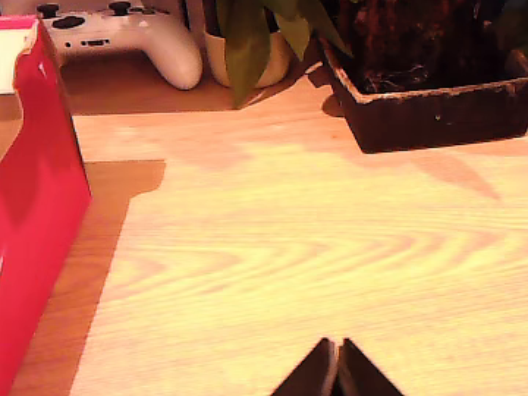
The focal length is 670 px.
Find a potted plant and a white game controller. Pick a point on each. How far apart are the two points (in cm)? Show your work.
Potted plant: pixel (431, 75), depth ~ 49.5 cm
White game controller: pixel (122, 30), depth ~ 52.5 cm
Offset across the image ~ 24.2 cm
Depth offset = 52.5 - 49.5 = 3.0 cm
Straight-line distance = sqrt(offset across the image**2 + depth offset**2) = sqrt(24.2**2 + 3.0**2) = 24.4 cm
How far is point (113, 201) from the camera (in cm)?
40.3
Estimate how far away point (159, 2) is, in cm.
54.5
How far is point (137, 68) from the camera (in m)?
0.577
